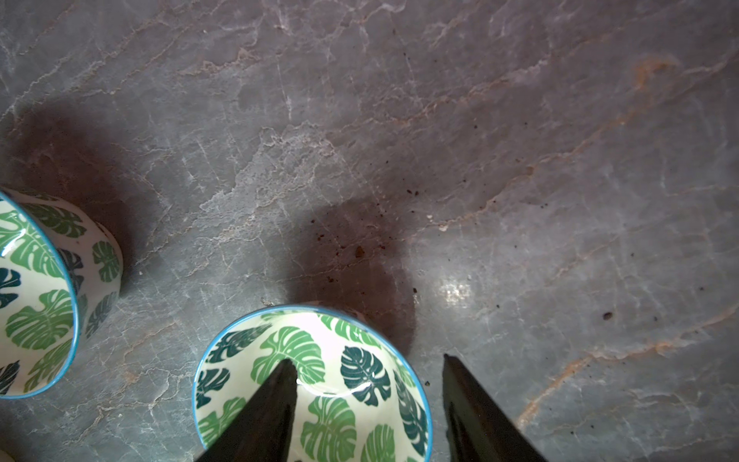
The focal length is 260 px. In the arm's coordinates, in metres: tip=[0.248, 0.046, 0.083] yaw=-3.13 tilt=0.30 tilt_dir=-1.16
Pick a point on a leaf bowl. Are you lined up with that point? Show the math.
Leaf bowl: pixel (280, 343)
Going straight down, the gripper lands at: (380, 288)
Offset right in the image: about -0.063 m
Offset up in the image: about -0.033 m
Image right, in the arm's axes = (cos(yaw), sin(yaw)) = (cos(-3.13), sin(-3.13)) = (-1.000, -0.012)
Image up, in the arm's axes = (-sin(yaw), cos(yaw)) = (0.012, -1.000)
Move = offset right * image right + offset up * image up = -0.063 * (-1.000, -0.012) + (-0.033) * (0.012, -1.000) = (0.063, 0.034) m
Goal = tip + move = (0.248, 0.046) + (0.063, 0.034) = (0.311, 0.080) m
Length of the move = sqrt(0.063^2 + 0.034^2) = 0.072 m
Lined up (within 0.02 m)? 0.072 >= 0.02, so no
